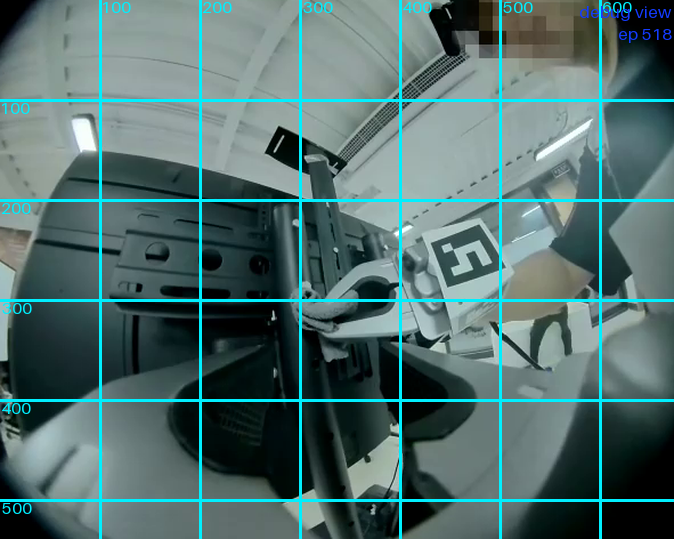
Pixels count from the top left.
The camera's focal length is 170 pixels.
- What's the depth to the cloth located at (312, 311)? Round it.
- The cloth located at (312, 311) sits about 16 cm away.
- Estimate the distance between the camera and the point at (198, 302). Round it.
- The point at (198, 302) sits about 16 cm away.
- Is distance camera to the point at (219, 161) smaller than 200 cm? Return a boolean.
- True
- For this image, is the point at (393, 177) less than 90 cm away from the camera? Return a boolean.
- False
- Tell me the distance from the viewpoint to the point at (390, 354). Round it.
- Depth: 8 cm.
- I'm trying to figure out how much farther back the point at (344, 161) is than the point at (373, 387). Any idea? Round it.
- Roughly 17 cm farther from the camera.
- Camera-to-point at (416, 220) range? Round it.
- 339 cm, roughly.
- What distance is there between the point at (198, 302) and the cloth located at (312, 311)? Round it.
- Close to 14 cm.
